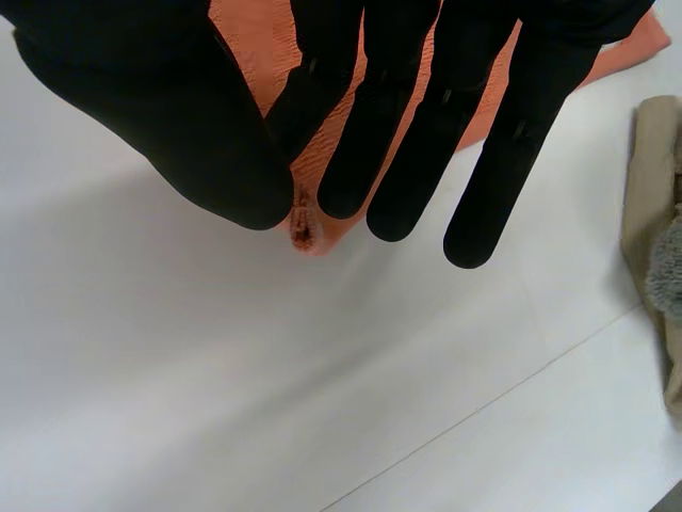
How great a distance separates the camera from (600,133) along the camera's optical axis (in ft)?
0.912

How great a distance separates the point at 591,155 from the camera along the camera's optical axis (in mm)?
275

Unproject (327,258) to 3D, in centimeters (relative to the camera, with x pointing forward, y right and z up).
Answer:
(22.1, -0.5, -0.3)

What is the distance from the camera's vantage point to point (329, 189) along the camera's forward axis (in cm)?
13.6

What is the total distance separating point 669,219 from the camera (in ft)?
0.902

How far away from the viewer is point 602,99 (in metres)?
0.279

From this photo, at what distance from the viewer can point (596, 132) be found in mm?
277

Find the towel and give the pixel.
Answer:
[304,218]

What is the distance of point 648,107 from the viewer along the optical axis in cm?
29.0

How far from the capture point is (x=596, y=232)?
0.902ft
